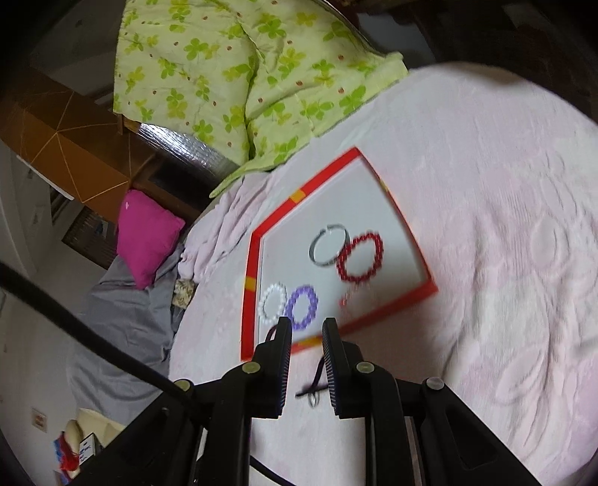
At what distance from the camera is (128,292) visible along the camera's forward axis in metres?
0.789

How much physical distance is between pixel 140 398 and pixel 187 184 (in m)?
0.998

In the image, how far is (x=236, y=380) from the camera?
7.1 cm

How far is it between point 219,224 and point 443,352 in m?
0.639

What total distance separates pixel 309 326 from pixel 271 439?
16.7cm

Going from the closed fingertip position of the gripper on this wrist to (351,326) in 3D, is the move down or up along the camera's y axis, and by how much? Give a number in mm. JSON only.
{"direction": "down", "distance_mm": 25}

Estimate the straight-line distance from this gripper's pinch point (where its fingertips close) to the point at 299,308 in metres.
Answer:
0.171

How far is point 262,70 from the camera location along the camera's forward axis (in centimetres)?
60.7

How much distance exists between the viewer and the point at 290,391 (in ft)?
0.825

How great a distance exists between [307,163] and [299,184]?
74 mm

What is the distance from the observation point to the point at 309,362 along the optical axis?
9.97 inches

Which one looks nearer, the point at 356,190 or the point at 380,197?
the point at 380,197

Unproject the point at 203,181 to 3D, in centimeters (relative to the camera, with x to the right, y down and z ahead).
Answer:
(-51.6, -42.5, 106.4)

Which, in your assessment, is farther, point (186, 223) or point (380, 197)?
point (186, 223)

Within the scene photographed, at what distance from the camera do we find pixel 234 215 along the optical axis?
61.9cm

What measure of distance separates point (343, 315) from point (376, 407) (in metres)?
0.190

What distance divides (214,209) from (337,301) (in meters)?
0.592

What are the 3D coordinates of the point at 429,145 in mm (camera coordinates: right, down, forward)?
(180, -167, 260)

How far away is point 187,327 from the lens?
0.641 m

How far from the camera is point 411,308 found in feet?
0.647

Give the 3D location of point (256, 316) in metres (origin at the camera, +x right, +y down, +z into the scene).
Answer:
(-0.075, 0.085, 0.359)

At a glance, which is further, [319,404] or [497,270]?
[319,404]

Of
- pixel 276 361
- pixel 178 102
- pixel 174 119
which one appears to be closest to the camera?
pixel 276 361

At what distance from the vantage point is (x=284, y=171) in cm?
60.0

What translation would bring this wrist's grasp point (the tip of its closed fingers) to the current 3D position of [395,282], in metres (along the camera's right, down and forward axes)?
(0.092, -0.018, 0.089)

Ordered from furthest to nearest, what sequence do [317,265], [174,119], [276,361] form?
[174,119]
[317,265]
[276,361]

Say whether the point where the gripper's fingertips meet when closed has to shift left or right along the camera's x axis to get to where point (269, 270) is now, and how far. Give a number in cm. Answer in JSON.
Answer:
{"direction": "left", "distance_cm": 5.9}
